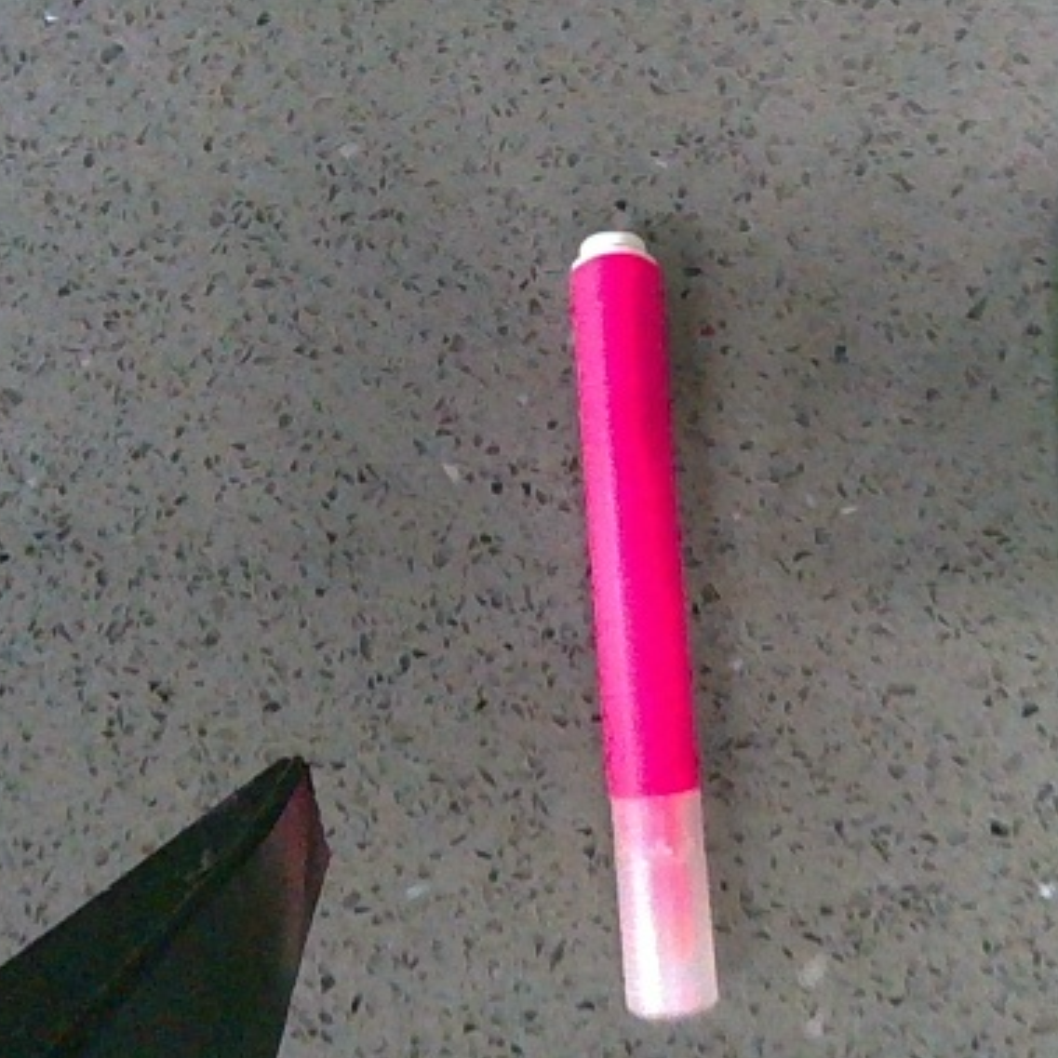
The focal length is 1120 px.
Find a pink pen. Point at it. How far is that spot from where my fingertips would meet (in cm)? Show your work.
Where the fingertips would meet: pixel (758, 796), depth ≈ 10.0 cm
Pink pen: pixel (618, 283), depth ≈ 18.5 cm
Ahead = object depth - fingertip depth = 18.5 - 10.0 = 8.5 cm
Right of the fingertips ≈ -1.7 cm
Down from the fingertips ≈ -6.6 cm
Straight-line distance = sqrt(ahead^2 + right^2 + down^2) = sqrt(8.5^2 + (-1.7)^2 + (-6.6)^2) = 10.9 cm
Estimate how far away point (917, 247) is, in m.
0.196
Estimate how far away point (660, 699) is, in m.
0.177
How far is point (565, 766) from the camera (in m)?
0.188
